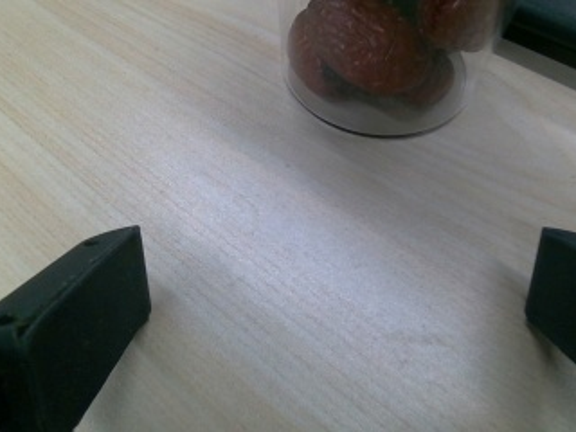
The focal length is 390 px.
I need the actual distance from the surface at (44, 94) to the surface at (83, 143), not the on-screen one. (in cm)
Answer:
About 2.8 cm.
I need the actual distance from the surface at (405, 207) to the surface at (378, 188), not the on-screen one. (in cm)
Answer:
About 0.9 cm.
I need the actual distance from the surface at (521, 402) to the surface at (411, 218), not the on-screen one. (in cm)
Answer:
About 5.0 cm.
